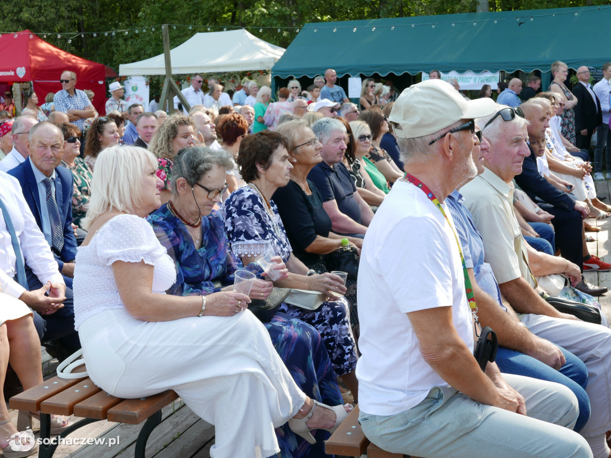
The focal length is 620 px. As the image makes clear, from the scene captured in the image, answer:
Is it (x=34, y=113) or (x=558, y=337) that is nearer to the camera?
(x=558, y=337)

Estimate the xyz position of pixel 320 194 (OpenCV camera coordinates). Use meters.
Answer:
(0.10, -0.25, 4.42)

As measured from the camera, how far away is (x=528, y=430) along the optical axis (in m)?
1.85

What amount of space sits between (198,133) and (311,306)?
10.1 feet

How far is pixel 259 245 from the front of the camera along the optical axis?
3.35 m

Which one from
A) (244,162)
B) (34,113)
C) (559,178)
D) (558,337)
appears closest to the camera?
(558,337)

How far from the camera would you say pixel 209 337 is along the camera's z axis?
2447 millimetres

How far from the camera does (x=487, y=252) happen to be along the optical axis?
2.95m

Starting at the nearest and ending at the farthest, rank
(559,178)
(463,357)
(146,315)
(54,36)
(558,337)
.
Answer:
(463,357) < (146,315) < (558,337) < (559,178) < (54,36)

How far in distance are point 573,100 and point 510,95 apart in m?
1.18

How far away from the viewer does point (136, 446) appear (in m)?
2.65

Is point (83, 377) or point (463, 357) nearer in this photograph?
point (463, 357)

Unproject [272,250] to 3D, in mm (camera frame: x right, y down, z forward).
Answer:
(-170, 108, 3174)

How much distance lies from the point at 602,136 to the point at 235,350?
1153 cm

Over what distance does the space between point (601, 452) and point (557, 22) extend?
14.2 m

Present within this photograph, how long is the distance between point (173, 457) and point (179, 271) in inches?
35.3

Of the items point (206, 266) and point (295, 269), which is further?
point (295, 269)

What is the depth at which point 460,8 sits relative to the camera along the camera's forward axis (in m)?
21.5

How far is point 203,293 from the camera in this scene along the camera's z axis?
2.93 m

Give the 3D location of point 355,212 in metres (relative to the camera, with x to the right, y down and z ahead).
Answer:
(0.40, -0.13, 4.94)

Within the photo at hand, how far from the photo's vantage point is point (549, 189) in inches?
213

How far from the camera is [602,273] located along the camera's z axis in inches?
224

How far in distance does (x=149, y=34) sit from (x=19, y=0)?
6954mm
